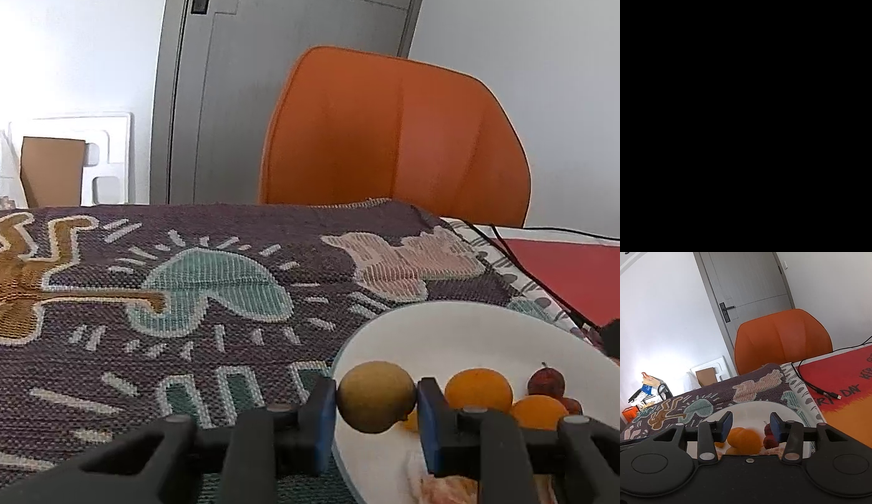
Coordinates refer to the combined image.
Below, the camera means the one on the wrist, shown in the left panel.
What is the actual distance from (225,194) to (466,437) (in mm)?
1668

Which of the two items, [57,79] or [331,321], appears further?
[57,79]

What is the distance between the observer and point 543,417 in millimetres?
203

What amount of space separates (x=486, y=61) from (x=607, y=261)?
2.942 ft

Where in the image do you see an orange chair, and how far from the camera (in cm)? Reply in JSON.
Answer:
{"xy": [394, 137], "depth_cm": 75.1}

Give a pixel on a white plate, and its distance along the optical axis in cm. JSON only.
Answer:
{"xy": [466, 336], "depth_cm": 28.0}

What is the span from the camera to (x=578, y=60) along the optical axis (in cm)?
87.4

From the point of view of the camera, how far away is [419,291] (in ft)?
1.18

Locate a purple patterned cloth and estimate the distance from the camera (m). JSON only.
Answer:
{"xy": [104, 311], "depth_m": 0.286}

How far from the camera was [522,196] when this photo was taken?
744mm

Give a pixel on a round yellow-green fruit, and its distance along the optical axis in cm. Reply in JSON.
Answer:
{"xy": [377, 397], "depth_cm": 12.7}

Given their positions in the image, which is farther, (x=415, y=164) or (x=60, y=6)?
(x=60, y=6)

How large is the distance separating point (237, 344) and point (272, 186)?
0.37 metres

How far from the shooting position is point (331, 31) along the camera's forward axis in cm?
151.1

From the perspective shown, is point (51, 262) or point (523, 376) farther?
point (51, 262)

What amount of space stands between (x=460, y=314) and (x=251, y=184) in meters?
1.49

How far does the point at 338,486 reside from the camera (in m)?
0.20

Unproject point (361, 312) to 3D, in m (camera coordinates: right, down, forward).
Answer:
(0.036, 0.043, 0.326)

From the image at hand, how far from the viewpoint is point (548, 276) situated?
0.45 meters

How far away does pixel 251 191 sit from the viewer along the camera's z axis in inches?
68.02

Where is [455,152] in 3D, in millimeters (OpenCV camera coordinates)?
(246, -174, 759)
